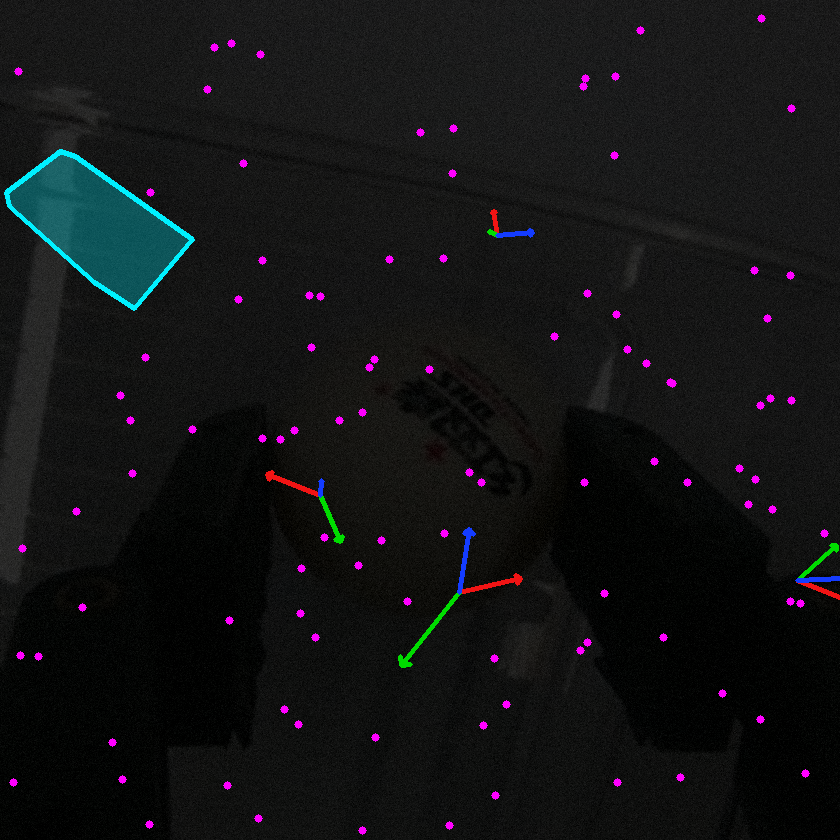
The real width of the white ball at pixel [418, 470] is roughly 3.4 cm.
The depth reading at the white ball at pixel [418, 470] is 8.1 cm.
